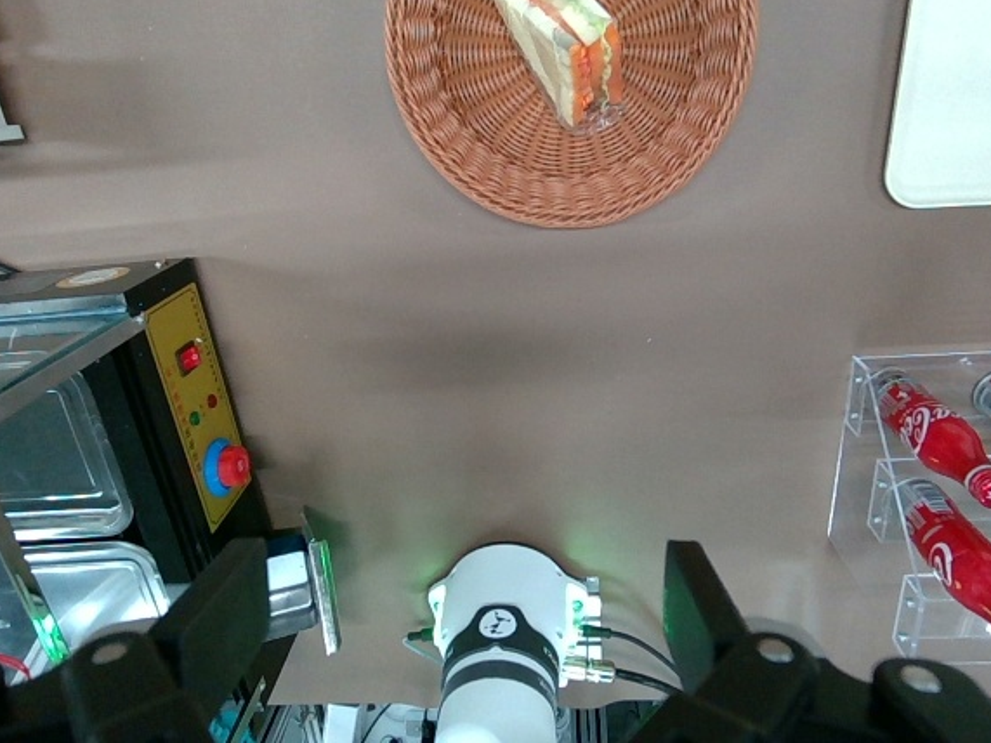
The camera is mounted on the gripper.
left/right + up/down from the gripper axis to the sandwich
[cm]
right 3.9cm / up 21.1cm

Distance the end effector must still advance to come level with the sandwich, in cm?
34.2cm

